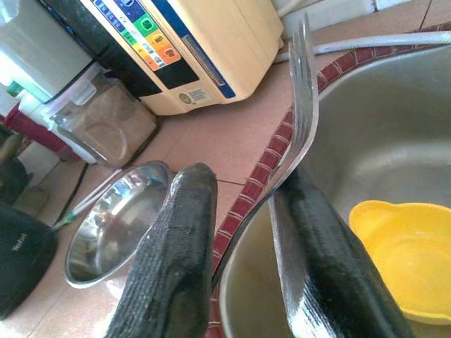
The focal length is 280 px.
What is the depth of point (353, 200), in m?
0.345
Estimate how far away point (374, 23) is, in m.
0.318
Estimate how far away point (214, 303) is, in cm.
22.4
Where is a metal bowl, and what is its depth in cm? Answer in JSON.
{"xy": [106, 241], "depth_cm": 35.6}
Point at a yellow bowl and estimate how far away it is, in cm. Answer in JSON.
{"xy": [406, 237], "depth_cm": 25.5}
